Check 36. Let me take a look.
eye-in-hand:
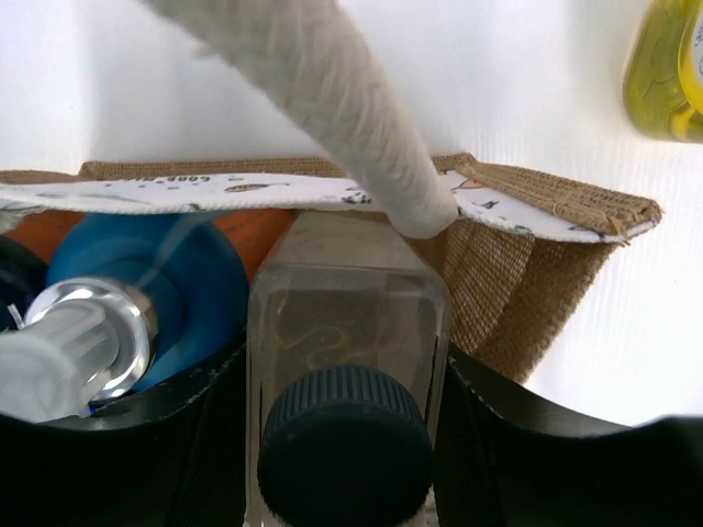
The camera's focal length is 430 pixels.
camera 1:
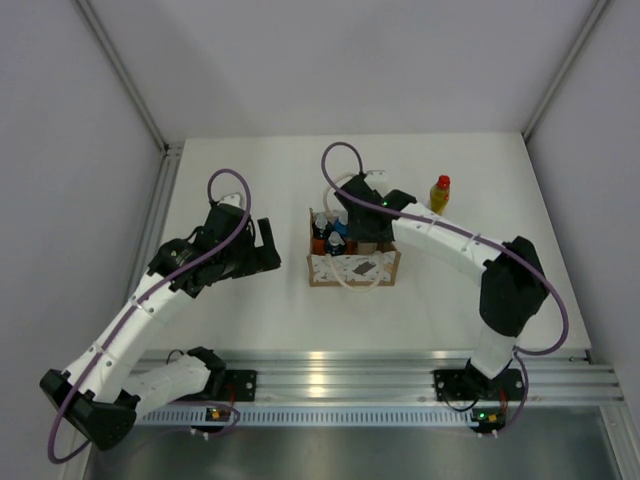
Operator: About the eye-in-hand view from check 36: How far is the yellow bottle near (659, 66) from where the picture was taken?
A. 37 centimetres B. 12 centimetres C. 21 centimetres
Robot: C. 21 centimetres
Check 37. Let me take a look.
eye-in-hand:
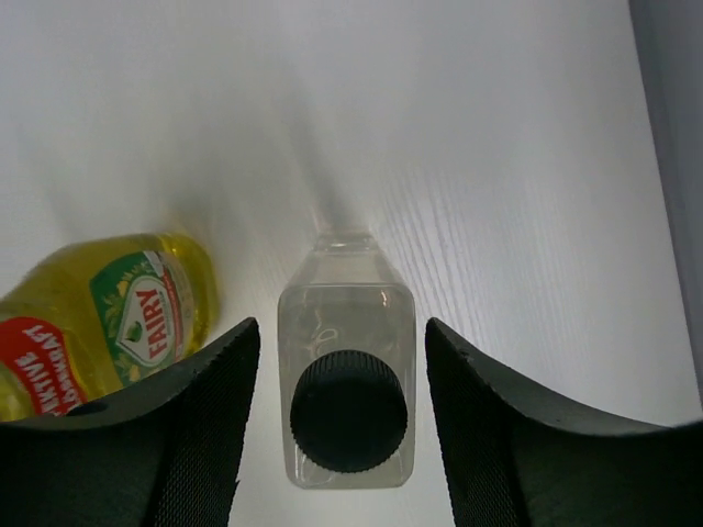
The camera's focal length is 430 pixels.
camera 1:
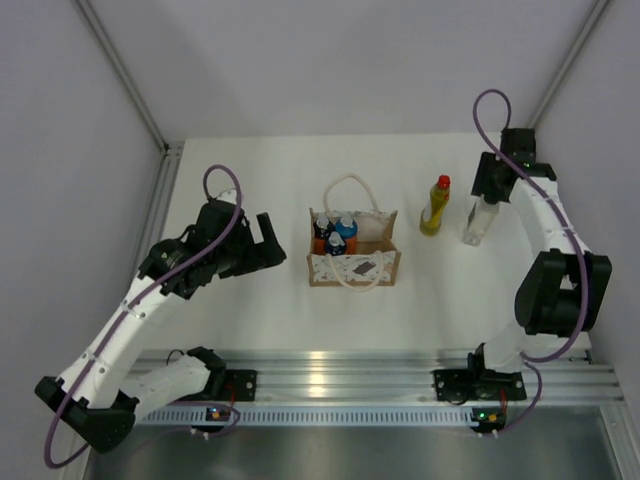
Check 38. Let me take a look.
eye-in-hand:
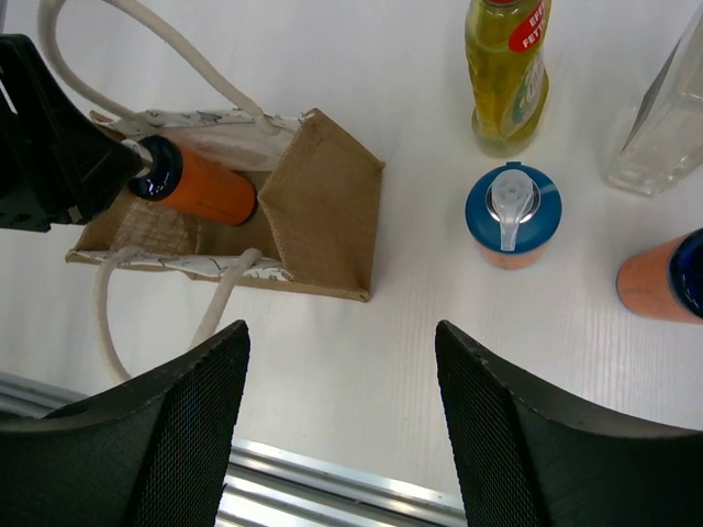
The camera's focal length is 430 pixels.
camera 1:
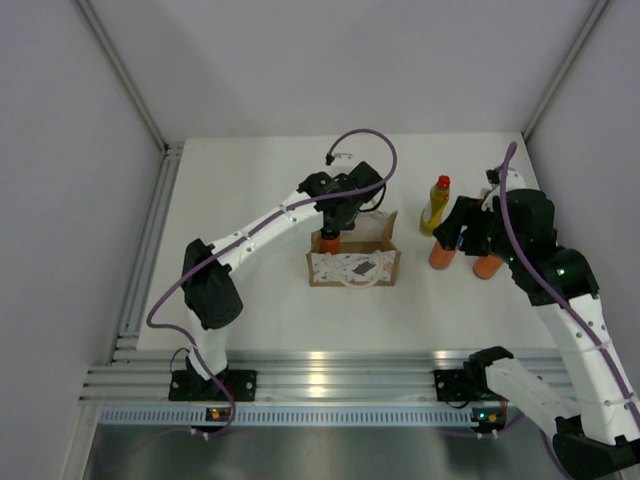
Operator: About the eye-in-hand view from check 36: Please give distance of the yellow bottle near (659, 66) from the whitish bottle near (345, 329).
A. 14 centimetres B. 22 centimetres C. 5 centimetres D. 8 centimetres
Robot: B. 22 centimetres
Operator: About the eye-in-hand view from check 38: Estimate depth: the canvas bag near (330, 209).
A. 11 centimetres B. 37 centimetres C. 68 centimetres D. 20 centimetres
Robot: B. 37 centimetres
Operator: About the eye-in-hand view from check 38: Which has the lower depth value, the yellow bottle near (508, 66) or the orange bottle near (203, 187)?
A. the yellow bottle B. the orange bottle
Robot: A. the yellow bottle
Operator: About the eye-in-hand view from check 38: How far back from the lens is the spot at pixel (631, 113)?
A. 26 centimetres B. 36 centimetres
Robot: B. 36 centimetres
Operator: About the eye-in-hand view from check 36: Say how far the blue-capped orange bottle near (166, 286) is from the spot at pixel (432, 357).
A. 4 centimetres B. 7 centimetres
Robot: B. 7 centimetres
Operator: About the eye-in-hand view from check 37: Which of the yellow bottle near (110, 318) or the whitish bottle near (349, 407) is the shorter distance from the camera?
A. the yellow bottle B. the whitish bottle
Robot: B. the whitish bottle
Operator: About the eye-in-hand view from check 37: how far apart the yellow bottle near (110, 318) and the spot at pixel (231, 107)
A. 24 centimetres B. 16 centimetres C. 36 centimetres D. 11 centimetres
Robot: B. 16 centimetres
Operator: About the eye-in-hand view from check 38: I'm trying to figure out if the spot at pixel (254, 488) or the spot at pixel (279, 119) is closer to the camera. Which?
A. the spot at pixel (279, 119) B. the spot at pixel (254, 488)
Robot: A. the spot at pixel (279, 119)
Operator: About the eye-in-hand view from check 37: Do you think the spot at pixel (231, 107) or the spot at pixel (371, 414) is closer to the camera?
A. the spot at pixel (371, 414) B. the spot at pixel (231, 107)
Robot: A. the spot at pixel (371, 414)
